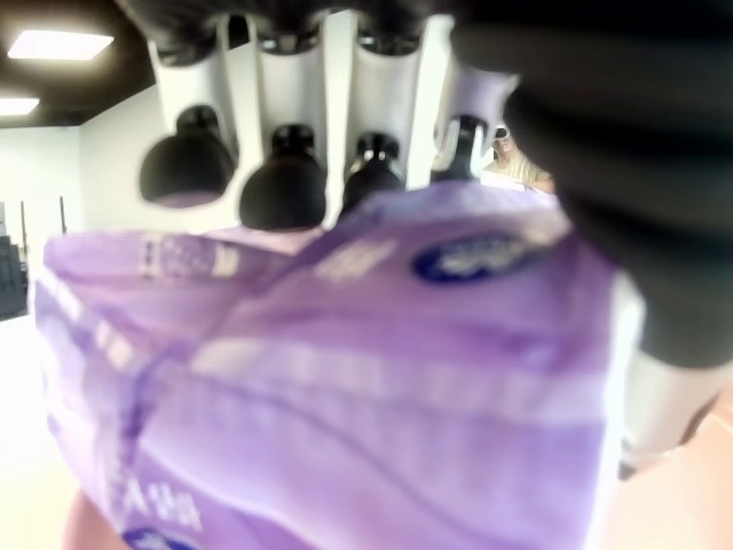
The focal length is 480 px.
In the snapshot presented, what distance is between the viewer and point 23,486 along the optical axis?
0.430 feet

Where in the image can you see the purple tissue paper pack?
(343, 377)
